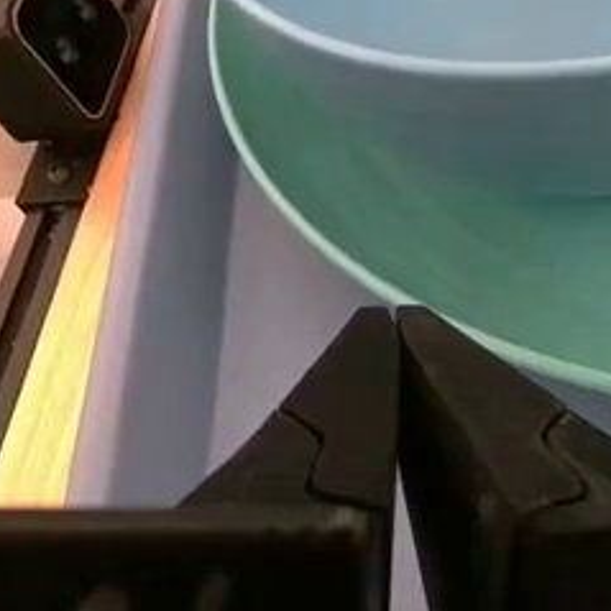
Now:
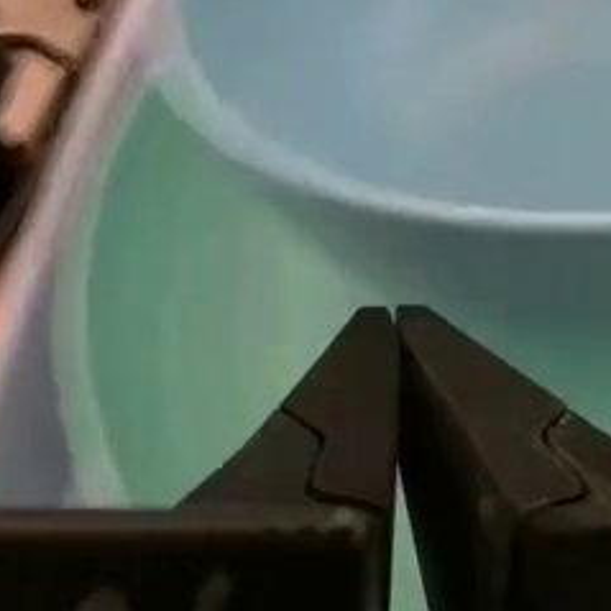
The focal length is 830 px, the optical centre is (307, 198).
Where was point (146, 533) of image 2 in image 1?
on the gripper
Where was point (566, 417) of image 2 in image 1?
on the gripper
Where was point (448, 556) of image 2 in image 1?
on the gripper
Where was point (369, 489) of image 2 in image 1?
on the gripper
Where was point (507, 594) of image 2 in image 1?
on the gripper
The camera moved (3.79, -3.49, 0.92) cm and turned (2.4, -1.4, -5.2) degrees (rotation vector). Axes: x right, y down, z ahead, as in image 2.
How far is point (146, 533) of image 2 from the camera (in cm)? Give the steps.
Same point in image 1: it moves with the camera, so can't triangulate
Estimated depth ≈ 3.5 cm
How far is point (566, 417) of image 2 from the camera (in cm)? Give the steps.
Same point in image 1: it moves with the camera, so can't triangulate
Estimated depth ≈ 7.3 cm
